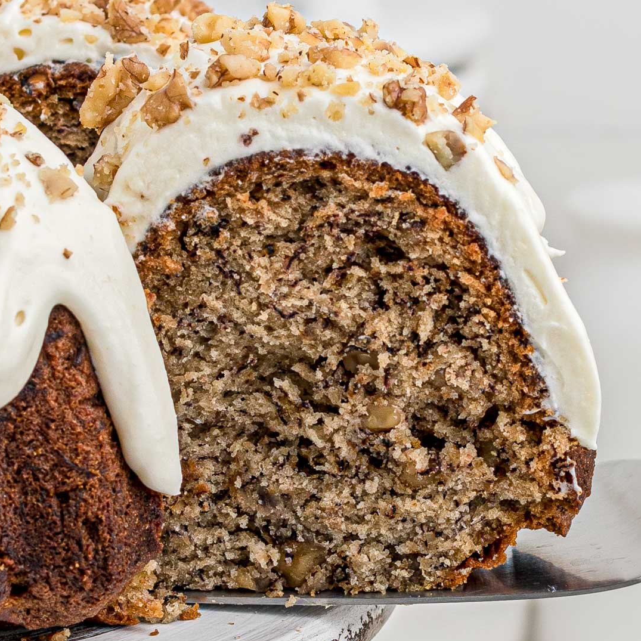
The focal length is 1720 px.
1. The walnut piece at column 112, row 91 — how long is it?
approx. 0.6 inches
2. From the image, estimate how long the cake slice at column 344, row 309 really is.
approx. 3.9 inches
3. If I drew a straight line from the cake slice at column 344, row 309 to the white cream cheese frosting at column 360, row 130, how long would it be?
approx. 1.2 inches
